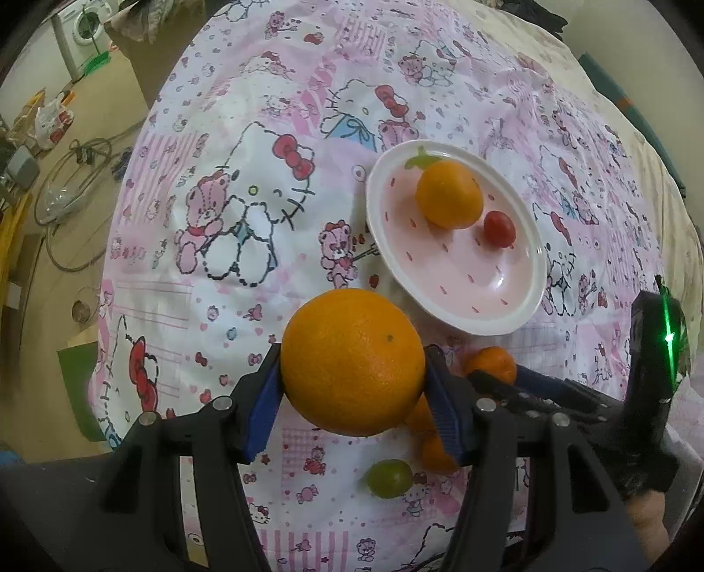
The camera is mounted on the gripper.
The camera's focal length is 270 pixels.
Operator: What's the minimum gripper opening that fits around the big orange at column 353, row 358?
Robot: 55 mm
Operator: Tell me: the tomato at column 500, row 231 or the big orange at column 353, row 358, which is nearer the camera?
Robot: the big orange
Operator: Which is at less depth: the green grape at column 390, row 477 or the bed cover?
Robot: the green grape
